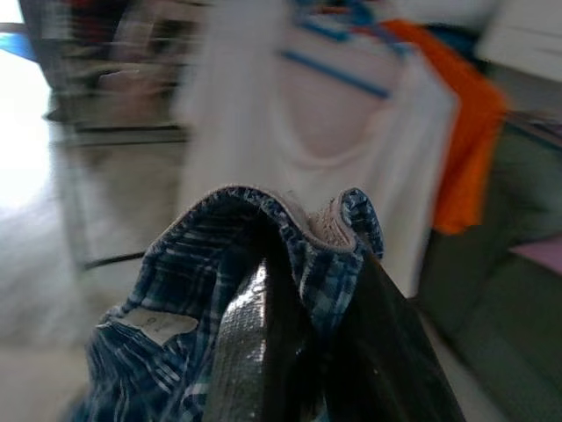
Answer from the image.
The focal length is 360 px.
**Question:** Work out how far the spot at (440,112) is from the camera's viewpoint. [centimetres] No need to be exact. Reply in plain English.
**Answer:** In this image, the depth of the spot at (440,112) is roughly 43 cm.

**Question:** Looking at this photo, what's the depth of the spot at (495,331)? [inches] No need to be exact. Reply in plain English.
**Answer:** Relative to the camera, the spot at (495,331) sits at a depth of 33 in.

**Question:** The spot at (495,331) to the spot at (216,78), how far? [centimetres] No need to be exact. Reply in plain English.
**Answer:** distance from the spot at (495,331) to the spot at (216,78) is roughly 83 cm

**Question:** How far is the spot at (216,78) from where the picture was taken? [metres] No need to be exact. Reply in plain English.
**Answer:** Along the camera's viewing axis, the spot at (216,78) is 0.53 m out.

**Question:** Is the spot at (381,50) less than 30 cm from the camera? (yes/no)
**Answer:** no

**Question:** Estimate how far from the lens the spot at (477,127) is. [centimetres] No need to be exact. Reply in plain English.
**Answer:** The z-distance from the camera to the spot at (477,127) is 46 cm.

